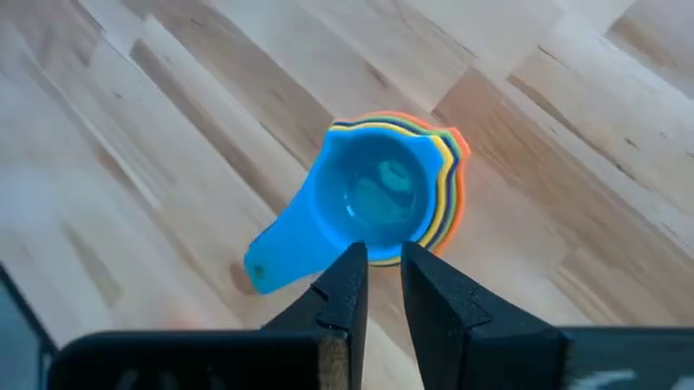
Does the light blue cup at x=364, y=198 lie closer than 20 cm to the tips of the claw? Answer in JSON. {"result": true}
